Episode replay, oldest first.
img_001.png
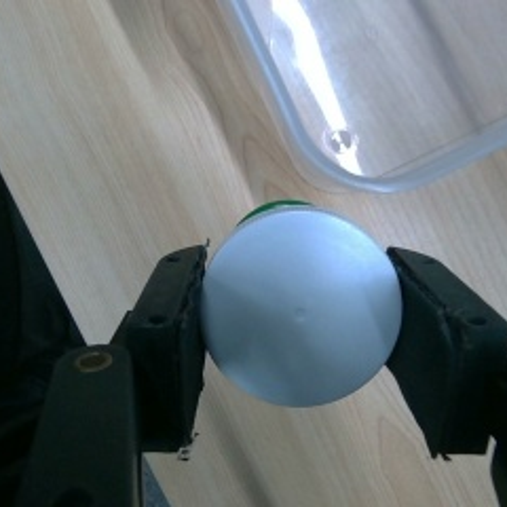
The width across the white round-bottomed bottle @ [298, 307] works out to 3.9 centimetres.
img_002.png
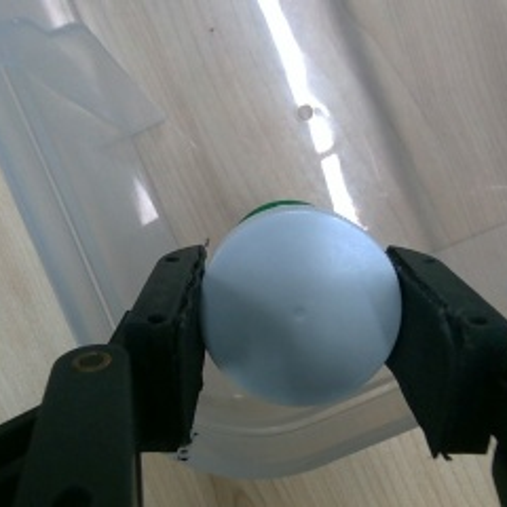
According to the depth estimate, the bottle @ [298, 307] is 8.7 centimetres from the camera.
